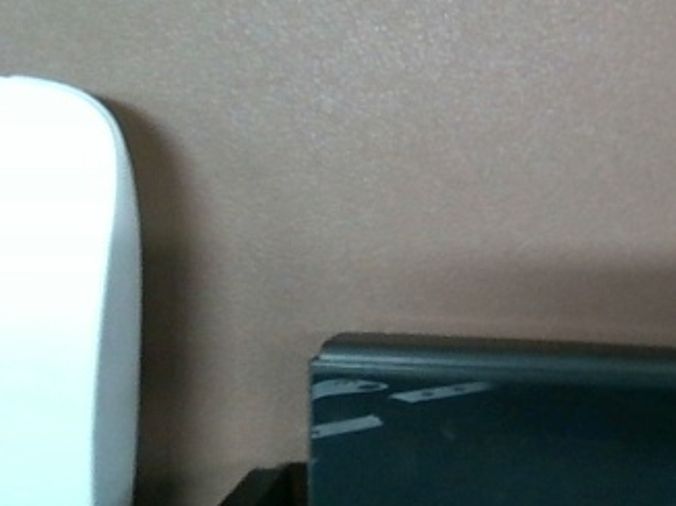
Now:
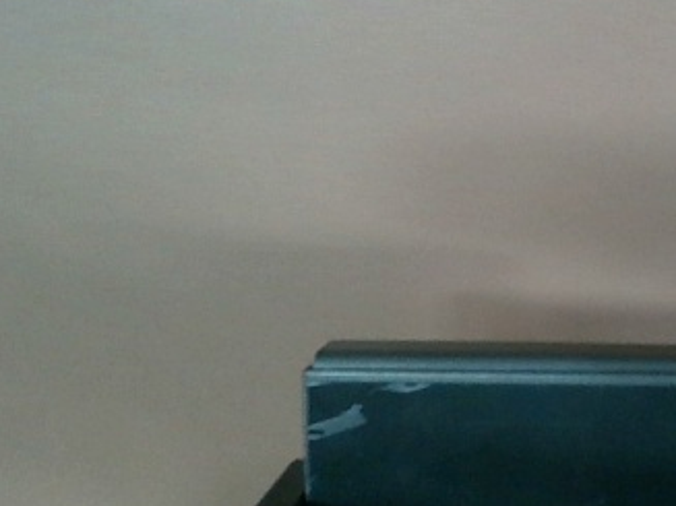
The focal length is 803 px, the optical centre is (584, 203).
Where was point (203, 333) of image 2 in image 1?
out of view
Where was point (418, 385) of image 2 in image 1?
moved
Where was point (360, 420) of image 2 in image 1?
moved
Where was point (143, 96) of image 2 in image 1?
out of view
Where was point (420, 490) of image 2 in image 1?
moved
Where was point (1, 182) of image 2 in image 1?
out of view
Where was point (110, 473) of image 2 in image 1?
out of view
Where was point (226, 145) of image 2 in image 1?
out of view
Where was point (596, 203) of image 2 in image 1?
out of view
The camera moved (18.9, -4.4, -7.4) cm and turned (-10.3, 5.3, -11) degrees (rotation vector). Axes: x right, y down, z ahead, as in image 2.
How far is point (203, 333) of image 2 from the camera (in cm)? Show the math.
Match in image 1: out of view, so can't triangulate
Depth by eye ~ 22.2 cm
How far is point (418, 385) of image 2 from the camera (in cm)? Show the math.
Match in image 1: it moved, so can't triangulate
Depth by eye ~ 13.1 cm
